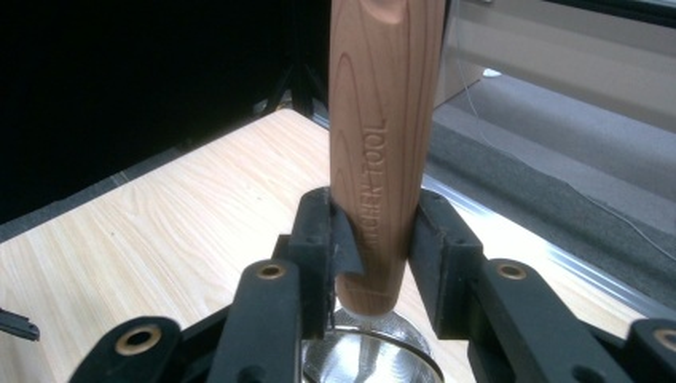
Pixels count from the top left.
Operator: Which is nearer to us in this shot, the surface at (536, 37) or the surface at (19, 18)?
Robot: The surface at (19, 18).
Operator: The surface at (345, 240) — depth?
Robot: 0.093 m.
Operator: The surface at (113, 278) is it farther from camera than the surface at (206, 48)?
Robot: Nope.
